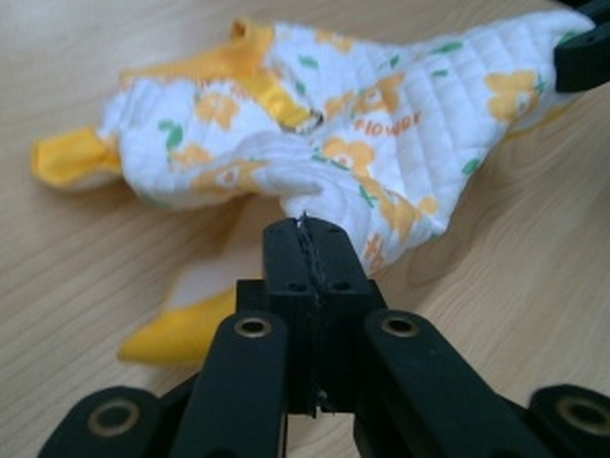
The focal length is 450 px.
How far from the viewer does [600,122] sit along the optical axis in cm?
33.6

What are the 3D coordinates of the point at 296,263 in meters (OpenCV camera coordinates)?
(-0.002, 0.007, 0.090)

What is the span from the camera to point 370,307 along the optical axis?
0.263 feet

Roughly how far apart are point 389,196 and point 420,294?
78 millimetres

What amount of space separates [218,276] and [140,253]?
1.70 inches

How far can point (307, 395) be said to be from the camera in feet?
0.26

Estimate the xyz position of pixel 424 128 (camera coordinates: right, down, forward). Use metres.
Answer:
(0.046, -0.040, 0.182)

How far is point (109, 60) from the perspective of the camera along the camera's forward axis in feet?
0.93

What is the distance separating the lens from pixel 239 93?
0.24 metres

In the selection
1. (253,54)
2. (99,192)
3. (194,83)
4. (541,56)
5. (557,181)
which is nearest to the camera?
(541,56)

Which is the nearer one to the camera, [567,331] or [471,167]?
[471,167]

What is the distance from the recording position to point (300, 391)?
3.16 inches

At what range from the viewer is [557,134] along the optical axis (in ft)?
1.04

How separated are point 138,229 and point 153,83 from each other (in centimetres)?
8.1

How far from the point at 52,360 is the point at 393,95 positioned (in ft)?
0.58

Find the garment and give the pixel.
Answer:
(354,146)

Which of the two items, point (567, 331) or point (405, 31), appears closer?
point (567, 331)

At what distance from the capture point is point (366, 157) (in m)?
0.18
